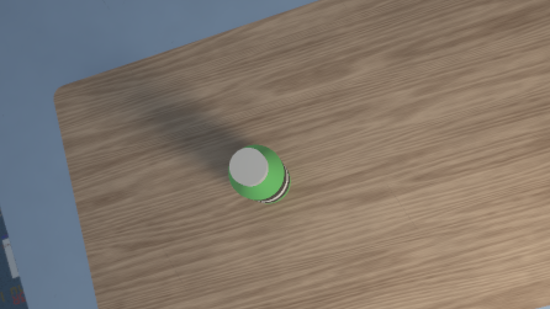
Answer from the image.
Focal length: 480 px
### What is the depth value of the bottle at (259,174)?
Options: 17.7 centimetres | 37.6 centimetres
37.6 centimetres

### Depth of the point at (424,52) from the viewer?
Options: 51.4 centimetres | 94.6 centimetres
51.4 centimetres

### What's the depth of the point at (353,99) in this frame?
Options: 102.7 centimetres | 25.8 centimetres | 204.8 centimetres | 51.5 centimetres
51.5 centimetres

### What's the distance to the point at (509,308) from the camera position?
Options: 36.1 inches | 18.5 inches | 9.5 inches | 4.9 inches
18.5 inches

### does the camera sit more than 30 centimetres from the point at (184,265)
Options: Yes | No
Yes

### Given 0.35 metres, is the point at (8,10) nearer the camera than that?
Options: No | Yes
No

